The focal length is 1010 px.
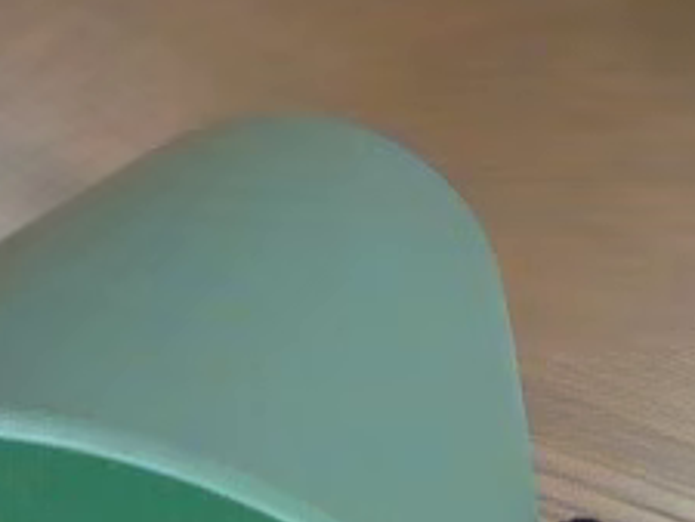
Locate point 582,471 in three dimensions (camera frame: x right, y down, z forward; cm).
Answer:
(5.9, 5.3, 25.0)

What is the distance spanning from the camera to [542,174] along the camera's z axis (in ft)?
0.740

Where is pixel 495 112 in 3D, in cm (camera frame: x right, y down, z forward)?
(3.3, -3.3, 22.3)

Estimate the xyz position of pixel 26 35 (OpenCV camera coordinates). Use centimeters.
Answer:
(-7.0, -5.1, 24.0)

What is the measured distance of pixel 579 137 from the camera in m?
0.221

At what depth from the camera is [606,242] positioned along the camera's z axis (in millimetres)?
228

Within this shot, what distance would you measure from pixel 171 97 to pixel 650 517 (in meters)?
0.156

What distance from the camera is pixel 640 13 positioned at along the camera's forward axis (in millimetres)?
208

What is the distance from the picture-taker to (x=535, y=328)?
23.9 cm

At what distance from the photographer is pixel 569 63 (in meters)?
0.215

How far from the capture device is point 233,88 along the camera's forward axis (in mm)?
234

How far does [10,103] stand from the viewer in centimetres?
24.7

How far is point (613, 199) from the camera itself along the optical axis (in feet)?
0.735

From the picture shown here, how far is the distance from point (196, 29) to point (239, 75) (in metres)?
0.014
